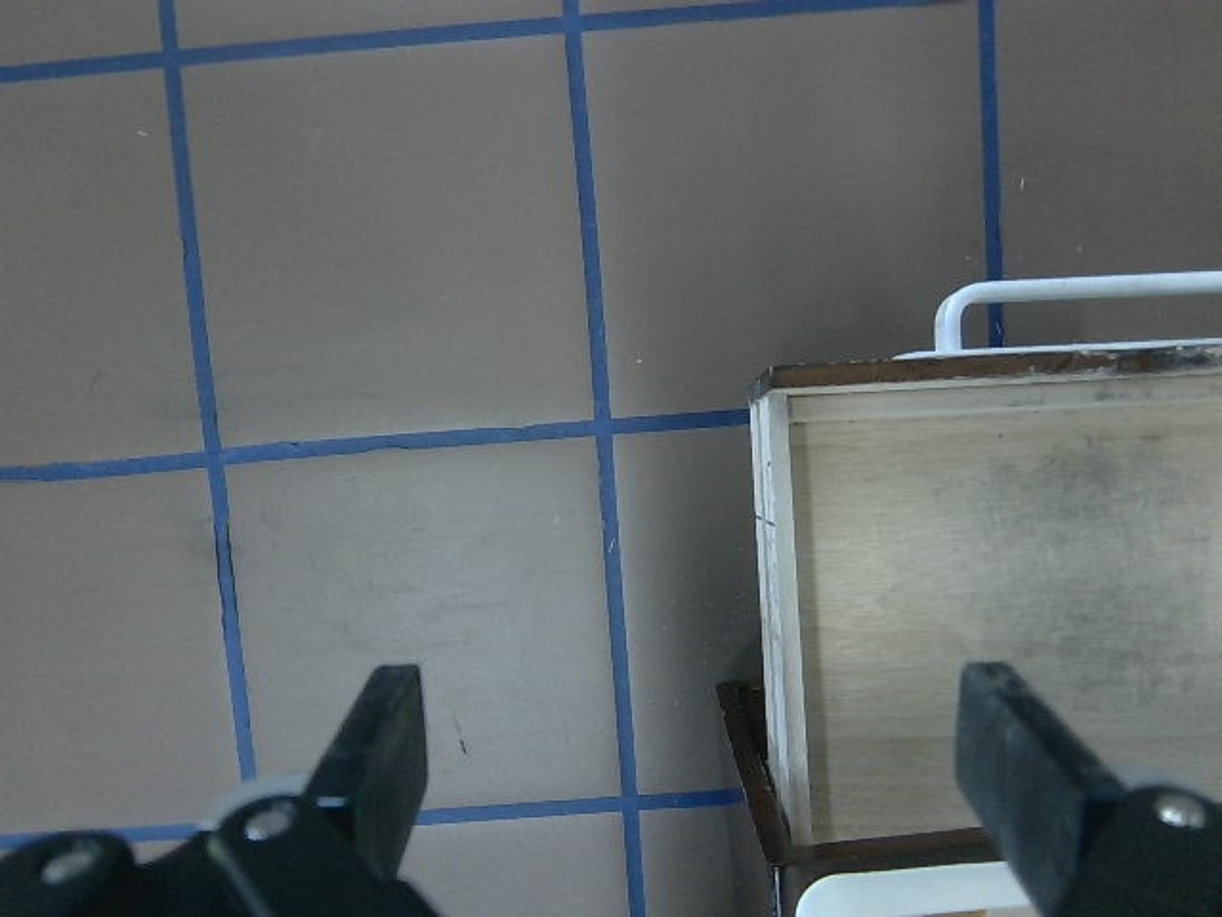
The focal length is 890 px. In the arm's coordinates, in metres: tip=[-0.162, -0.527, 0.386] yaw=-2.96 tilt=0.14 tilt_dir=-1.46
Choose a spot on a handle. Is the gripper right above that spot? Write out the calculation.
Handle: pixel (1194, 281)
Going straight down, the gripper lands at: (654, 476)
Gap right in the picture ≈ 0.231 m
Gap up in the picture ≈ 0.096 m
Picture right, in the arm's axes = (cos(yaw), sin(yaw)) = (cos(-2.96), sin(-2.96)) = (-0.984, -0.181)
Picture up, in the arm's axes = (-sin(yaw), cos(yaw)) = (0.181, -0.984)
Move = gap right · picture right + gap up · picture up = 0.231 · (-0.984, -0.181) + 0.096 · (0.181, -0.984) = (-0.210, -0.136) m
Target = tip + move = (-0.162, -0.527) + (-0.210, -0.136) = (-0.372, -0.663) m
Distance to move = √((-0.210)² + (-0.136)²) = 0.250 m
Lined up (within 0.02 m)? 0.250 ≥ 0.02, so no
